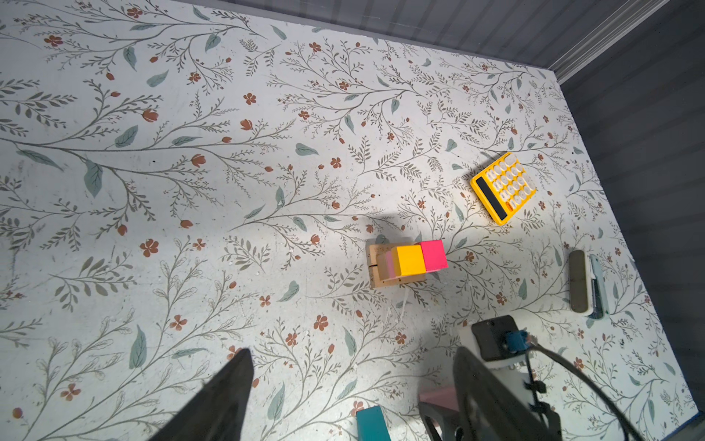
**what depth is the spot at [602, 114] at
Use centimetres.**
About 58 centimetres

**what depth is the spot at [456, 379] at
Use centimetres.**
About 9 centimetres

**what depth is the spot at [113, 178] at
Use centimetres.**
About 27 centimetres

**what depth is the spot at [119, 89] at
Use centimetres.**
About 29 centimetres

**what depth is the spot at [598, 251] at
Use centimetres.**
About 48 centimetres

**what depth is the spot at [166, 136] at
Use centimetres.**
About 29 centimetres

